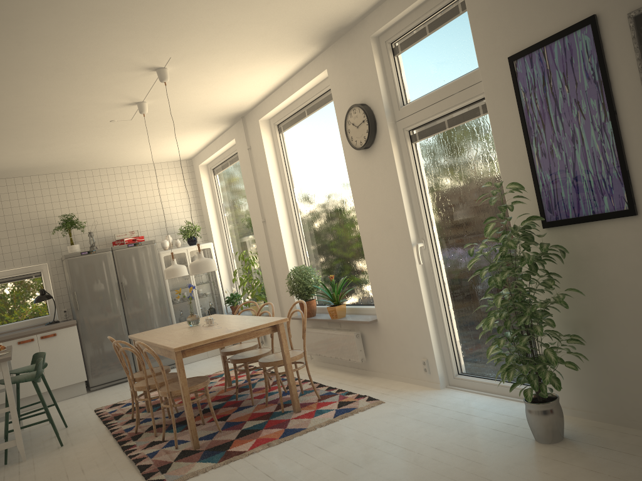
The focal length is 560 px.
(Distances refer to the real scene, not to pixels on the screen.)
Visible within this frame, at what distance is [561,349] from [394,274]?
67.7 inches

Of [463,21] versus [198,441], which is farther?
[198,441]

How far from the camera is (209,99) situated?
5571mm

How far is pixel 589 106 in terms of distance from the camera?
280 cm

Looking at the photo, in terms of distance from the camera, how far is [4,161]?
251 inches

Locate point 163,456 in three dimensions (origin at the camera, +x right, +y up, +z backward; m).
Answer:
(-1.10, -1.54, -3.88)

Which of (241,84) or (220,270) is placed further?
(220,270)

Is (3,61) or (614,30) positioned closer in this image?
(614,30)

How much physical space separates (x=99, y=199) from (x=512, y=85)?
617cm

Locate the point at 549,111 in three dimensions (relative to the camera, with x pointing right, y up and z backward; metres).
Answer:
(1.23, 0.68, -3.00)

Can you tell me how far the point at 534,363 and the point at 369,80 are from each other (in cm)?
247

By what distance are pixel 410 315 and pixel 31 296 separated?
5.43m

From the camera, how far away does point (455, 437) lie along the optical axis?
3.26 metres

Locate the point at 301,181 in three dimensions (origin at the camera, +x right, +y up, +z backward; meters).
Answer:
(-0.21, 0.59, -5.94)

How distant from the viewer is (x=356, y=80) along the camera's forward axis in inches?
177

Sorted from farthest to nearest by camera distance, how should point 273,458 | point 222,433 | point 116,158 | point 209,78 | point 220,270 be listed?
1. point 220,270
2. point 116,158
3. point 209,78
4. point 222,433
5. point 273,458

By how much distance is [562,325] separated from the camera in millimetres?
3183

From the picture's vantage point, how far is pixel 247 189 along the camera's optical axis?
6796mm

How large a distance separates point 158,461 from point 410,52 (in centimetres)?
340

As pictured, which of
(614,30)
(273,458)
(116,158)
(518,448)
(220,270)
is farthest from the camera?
(220,270)

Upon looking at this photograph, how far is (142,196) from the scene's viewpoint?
8.02 metres

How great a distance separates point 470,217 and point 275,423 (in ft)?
6.87

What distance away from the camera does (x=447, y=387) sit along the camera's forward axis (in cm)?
423
